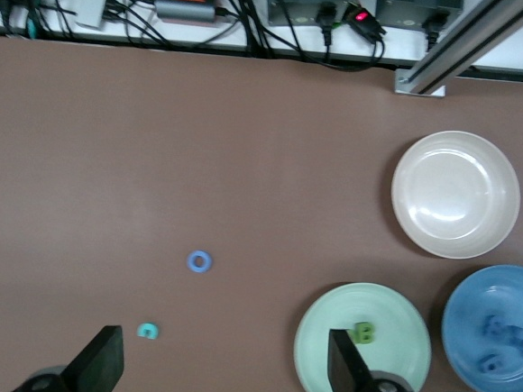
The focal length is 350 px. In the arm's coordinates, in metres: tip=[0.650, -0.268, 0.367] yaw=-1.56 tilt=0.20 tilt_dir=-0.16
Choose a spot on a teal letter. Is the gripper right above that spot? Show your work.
Teal letter: at (147, 332)
Going straight down, the gripper lands at: (234, 281)
Gap right in the image: about -0.131 m
Gap up in the image: about -0.073 m
Image right, in the arm's axes = (cos(yaw), sin(yaw)) = (cos(-1.56), sin(-1.56)) = (0.011, -1.000)
Image up, in the arm's axes = (-sin(yaw), cos(yaw)) = (1.000, 0.011)
Move = gap right * image right + gap up * image up = -0.131 * (0.011, -1.000) + (-0.073) * (1.000, 0.011) = (-0.074, 0.130) m
Target = tip + move = (0.650, -0.268) + (-0.074, 0.130) = (0.576, -0.138) m
Length of the move = sqrt((-0.074)^2 + 0.130^2) = 0.150 m
Lined up (within 0.02 m)? 0.150 >= 0.02, so no
